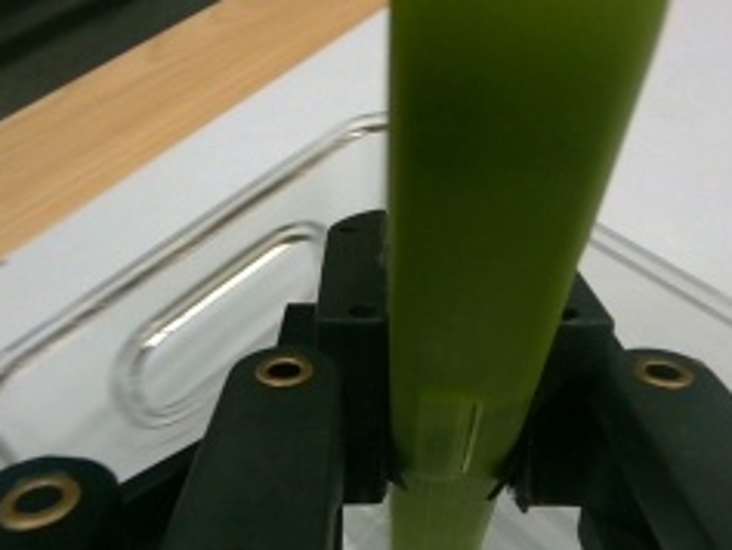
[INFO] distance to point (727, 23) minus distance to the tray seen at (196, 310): 0.09 metres.
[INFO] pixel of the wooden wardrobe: Not visible.
